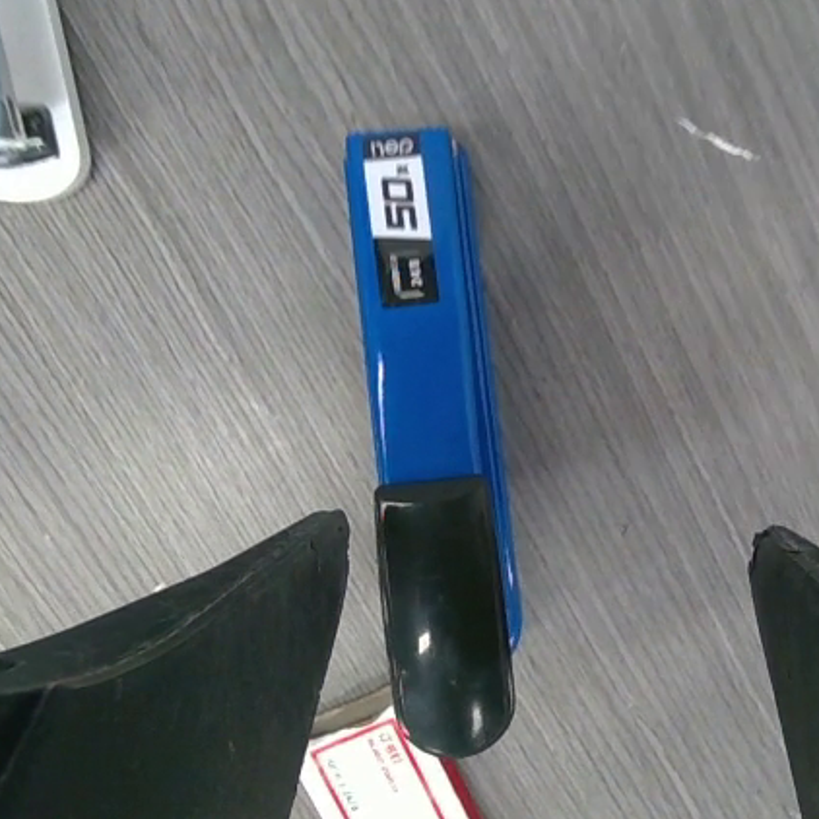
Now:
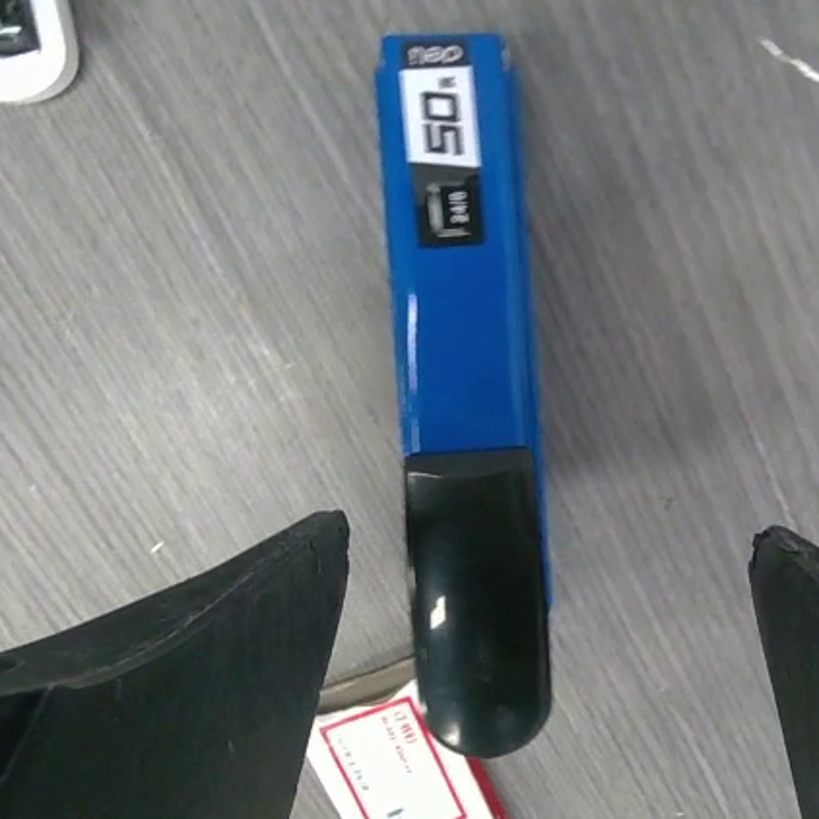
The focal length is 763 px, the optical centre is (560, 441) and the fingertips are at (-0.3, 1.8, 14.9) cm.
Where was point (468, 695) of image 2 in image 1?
[440, 699]
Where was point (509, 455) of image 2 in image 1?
[468, 482]
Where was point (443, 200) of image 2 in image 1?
[402, 268]
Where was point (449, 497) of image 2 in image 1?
[416, 522]
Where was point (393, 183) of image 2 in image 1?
[360, 255]
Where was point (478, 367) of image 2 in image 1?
[437, 408]
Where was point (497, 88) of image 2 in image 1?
[447, 172]
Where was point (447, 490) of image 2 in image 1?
[414, 515]
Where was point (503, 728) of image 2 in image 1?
[473, 731]
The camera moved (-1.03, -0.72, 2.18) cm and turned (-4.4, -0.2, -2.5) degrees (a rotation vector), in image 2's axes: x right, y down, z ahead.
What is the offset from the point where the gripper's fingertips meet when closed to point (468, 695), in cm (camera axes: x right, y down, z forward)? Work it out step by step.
In image 1: (440, 699)
Lens distortion: small
With the camera's turn undone = (440, 699) rotated by (4.4, 0.2, 2.5) degrees = (436, 630)
Shift in y = 630 - 695 = -65 px
Pixels from centre = 630 - 441 = 189 px
Depth = (focal length * move down - pixels from centre * move ahead) / shift = (763 * (-0.72) - 189 * 2.18) / (-65) = (-549.36 - 412.02) / (-65) = -961.38 / (-65) = 14.8 cm
Right of the camera = (x - centre x) * depth / focal length = (468 - 560) * 14.8 / 763 = -1.8 cm
Down from the camera = (y - centre y) * depth / focal length = (695 - 441) * 14.8 / 763 = 4.9 cm
From the fingertips = (right, down, depth) - fingertips = (-1.8, 4.9, 14.8) - (-0.3, 1.8, 14.9) = (-1.5, 3.1, -0.1) cm
Between the fingers? no
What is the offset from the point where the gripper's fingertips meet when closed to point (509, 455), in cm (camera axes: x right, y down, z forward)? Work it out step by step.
In image 1: (468, 482)
Lens distortion: small
With the camera's turn undone = (468, 482) rotated by (4.4, 0.2, 2.5) degrees = (470, 419)
Shift in x = 470 - 509 = -39 px
Pixels from centre = 470 - 560 = -90 px
Depth = (focal length * move right - pixels from centre * move ahead) / shift = (763 * (-1.03) - (-90) * 2.18) / (-39) = (-785.89 - (-196.2)) / (-39) = -589.69 / (-39) = 15.1 cm
Right of the camera = (x - centre x) * depth / focal length = (509 - 560) * 15.1 / 763 = -1.0 cm
Down from the camera = (y - centre y) * depth / focal length = (455 - 441) * 15.1 / 763 = 0.3 cm
From the fingertips = (right, down, depth) - fingertips = (-1.0, 0.3, 15.1) - (-0.3, 1.8, 14.9) = (-0.7, -1.5, 0.2) cm
Between the fingers? maybe
